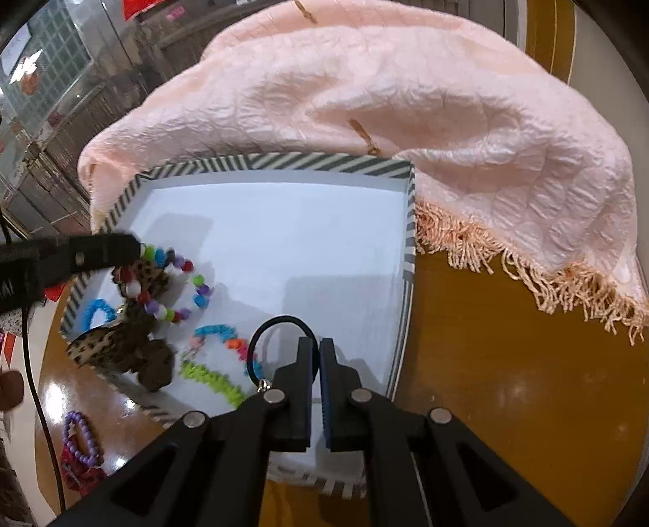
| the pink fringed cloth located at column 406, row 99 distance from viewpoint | 16 centimetres |
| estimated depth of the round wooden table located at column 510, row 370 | 14 centimetres |
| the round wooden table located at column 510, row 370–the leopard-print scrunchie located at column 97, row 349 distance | 33 centimetres |
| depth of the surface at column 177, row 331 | 18 centimetres |
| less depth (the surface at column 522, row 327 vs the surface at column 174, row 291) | the surface at column 522, row 327 |
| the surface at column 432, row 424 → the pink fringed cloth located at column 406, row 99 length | 20 centimetres |
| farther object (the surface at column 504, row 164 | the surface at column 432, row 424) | the surface at column 504, row 164 |
